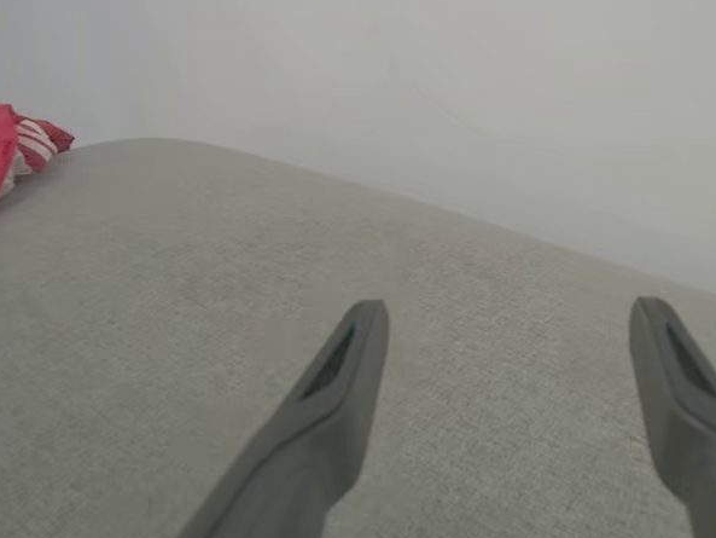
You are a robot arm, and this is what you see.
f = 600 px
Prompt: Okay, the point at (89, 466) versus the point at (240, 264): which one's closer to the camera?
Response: point at (89, 466)

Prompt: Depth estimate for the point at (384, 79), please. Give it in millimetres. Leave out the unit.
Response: 577

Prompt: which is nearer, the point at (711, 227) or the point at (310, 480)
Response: point at (310, 480)

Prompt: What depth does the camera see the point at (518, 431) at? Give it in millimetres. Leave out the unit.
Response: 221

